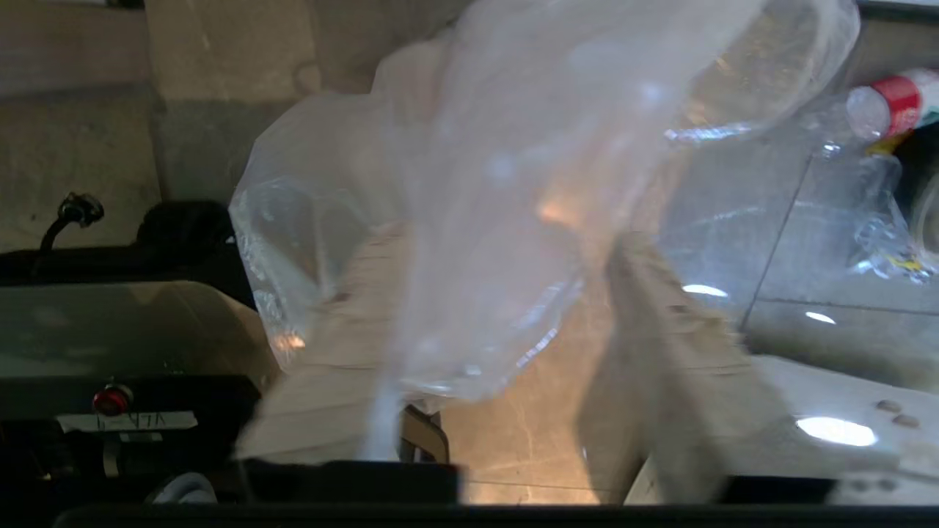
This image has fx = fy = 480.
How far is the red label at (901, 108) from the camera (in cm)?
56.9
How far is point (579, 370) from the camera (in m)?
0.72
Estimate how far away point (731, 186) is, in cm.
60.4
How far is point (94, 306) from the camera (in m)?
0.40
